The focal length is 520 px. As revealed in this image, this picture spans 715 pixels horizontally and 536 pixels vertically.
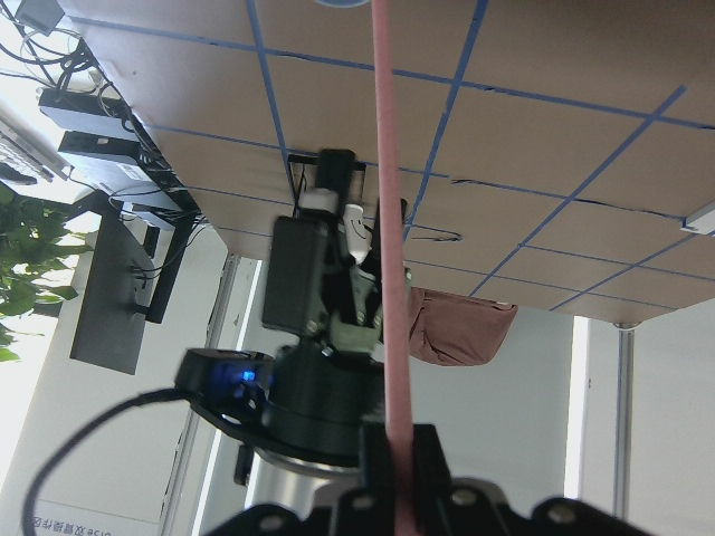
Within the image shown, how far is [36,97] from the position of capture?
100.3 cm

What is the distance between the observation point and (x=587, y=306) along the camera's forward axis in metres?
1.43

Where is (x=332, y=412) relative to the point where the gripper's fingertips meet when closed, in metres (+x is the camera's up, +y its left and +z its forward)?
(-0.022, 0.028, 0.127)

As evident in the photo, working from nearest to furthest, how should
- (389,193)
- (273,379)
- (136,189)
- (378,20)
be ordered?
(389,193) → (378,20) → (273,379) → (136,189)

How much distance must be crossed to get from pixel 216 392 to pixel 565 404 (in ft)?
8.24

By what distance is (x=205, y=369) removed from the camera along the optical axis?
0.32 m

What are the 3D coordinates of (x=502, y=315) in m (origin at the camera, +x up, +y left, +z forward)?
(-0.235, -0.639, 2.394)

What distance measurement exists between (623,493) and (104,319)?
1.42m

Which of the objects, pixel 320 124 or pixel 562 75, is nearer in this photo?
pixel 562 75

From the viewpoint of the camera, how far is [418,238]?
3.766 ft

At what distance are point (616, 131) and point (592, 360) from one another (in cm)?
211.2

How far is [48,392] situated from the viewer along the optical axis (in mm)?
2563

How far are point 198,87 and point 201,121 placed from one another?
0.301 ft

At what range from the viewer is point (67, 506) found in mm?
2397

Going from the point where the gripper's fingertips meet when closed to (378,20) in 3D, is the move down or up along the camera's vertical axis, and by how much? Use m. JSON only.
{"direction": "up", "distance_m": 0.172}

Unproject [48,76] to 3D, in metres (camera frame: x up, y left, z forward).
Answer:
(0.302, 0.506, 0.823)

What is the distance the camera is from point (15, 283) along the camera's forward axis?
8.491ft

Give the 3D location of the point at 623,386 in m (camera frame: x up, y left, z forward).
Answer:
(-0.345, -0.733, 1.455)

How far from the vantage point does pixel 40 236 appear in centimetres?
264.0

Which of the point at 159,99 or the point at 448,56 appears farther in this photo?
the point at 159,99

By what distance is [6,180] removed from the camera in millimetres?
1400

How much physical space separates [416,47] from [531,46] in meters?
0.12

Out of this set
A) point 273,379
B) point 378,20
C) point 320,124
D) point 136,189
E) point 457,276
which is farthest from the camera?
point 457,276

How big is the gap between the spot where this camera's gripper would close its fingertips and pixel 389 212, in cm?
8.1

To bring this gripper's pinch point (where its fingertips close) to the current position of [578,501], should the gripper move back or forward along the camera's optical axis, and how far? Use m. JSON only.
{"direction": "back", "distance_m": 0.052}

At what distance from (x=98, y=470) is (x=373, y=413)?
8.716 feet

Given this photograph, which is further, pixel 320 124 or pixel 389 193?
pixel 320 124
